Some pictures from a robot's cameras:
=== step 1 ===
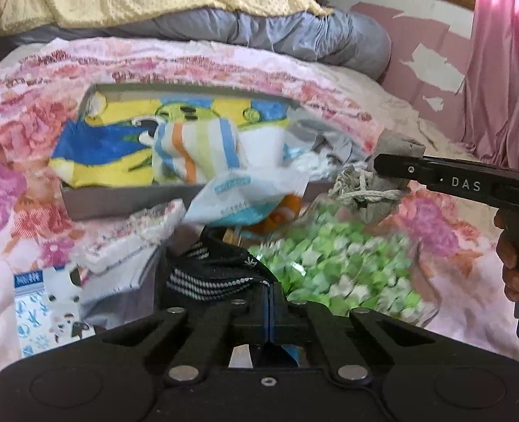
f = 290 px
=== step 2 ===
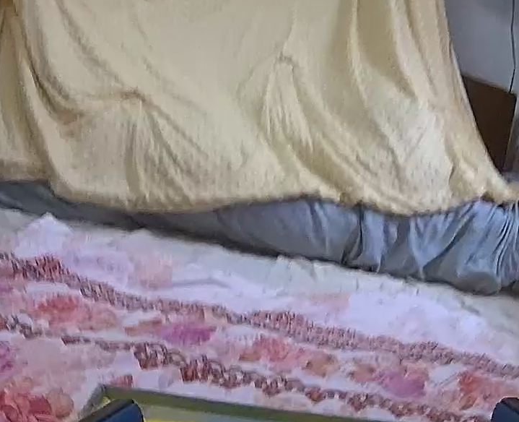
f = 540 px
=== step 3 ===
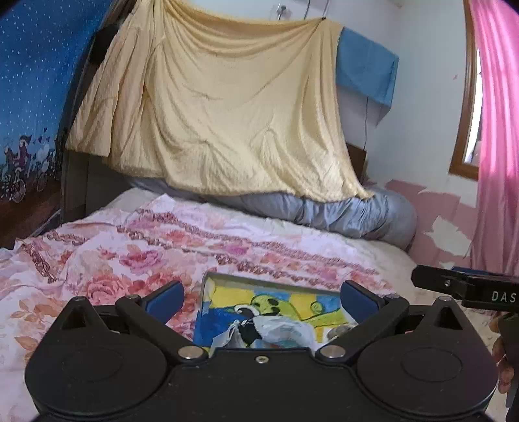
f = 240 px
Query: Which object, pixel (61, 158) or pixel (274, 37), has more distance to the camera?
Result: Probably pixel (274, 37).
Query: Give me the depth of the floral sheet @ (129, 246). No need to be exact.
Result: The depth is 53 cm.
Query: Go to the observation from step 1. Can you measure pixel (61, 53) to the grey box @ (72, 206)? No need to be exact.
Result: ~59 cm
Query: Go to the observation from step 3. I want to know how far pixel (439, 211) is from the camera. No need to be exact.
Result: I'd say 108 cm.
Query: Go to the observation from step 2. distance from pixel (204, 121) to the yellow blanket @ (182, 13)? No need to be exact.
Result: Straight line: 34 cm.
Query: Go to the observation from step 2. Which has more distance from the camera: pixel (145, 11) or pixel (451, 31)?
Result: The more distant is pixel (451, 31).
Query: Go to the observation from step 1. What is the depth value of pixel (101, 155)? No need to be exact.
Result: About 29 cm.
